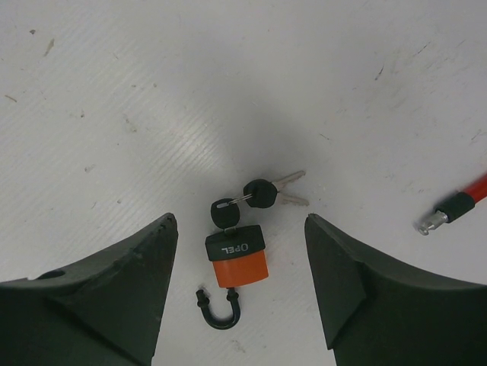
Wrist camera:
[INFO] the padlock located at column 236, row 251 span across (centimeters): 4.1
[INFO] the key located at column 225, row 215 width, estimated (centimeters): 2.2
